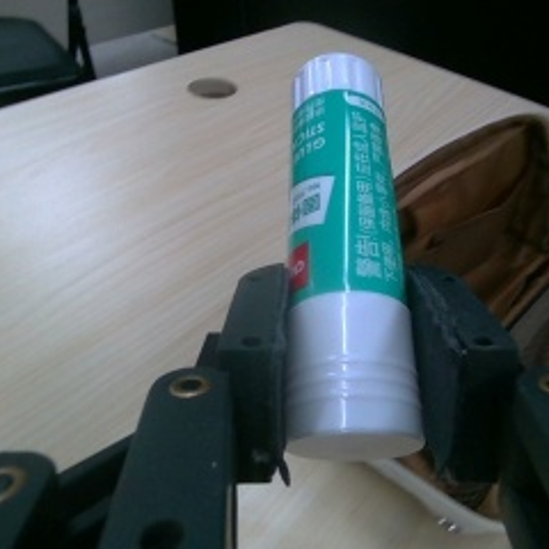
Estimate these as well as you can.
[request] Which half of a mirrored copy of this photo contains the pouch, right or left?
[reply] Left.
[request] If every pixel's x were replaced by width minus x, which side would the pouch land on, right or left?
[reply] Left.
